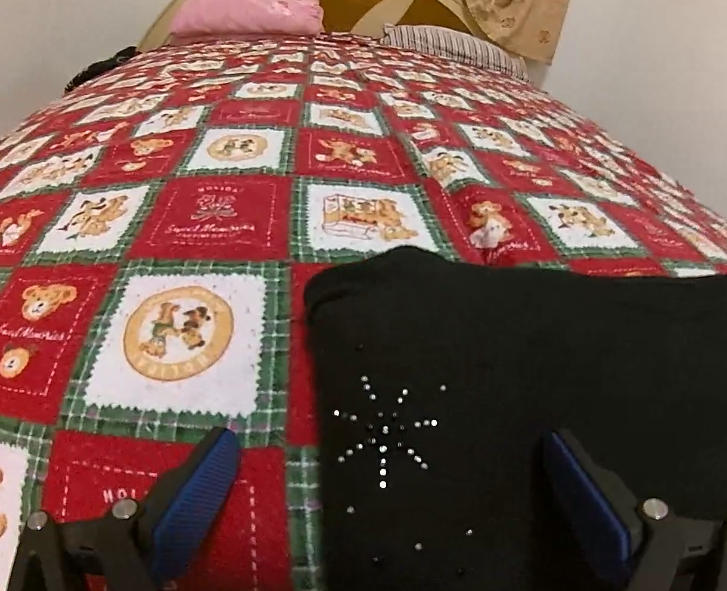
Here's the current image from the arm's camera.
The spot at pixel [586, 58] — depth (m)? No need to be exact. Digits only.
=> 1.38
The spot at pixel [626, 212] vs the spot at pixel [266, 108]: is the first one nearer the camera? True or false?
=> true
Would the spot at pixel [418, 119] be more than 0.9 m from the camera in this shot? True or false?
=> false
